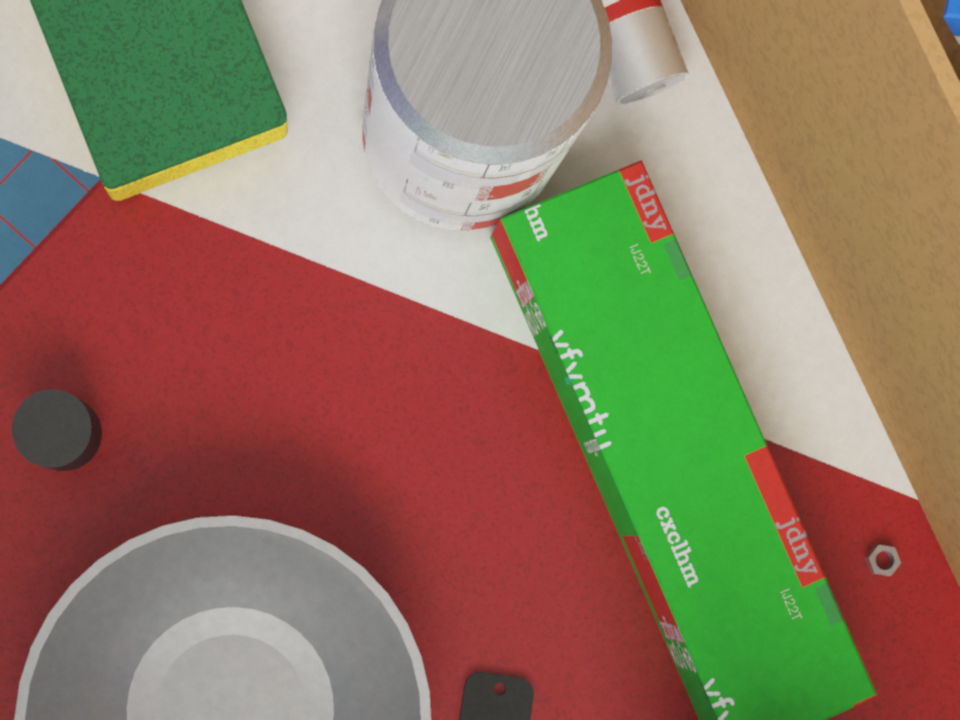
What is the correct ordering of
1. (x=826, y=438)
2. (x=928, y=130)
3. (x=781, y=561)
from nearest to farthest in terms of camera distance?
(x=928, y=130) < (x=781, y=561) < (x=826, y=438)

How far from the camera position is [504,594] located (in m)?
0.630

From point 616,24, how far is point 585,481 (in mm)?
151

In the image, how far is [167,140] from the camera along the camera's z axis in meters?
0.605

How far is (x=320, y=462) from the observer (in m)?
0.628

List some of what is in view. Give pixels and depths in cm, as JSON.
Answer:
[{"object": "can", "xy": [479, 101], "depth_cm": 51.8}, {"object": "box", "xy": [679, 454], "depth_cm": 59.8}]

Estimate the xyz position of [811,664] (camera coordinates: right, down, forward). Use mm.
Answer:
(103, 95, 595)

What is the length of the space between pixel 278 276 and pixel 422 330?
0.167 feet

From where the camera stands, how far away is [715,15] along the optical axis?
2.045 feet

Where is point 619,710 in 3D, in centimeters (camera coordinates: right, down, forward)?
(4.6, 11.6, 62.9)

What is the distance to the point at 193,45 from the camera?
23.94 inches

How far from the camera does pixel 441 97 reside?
0.517 meters

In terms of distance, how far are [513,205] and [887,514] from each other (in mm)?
167

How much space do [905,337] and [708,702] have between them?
0.423 feet

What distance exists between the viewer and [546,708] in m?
0.627

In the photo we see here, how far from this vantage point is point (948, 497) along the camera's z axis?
612mm

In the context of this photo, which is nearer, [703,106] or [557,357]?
[557,357]

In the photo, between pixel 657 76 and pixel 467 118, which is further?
pixel 657 76
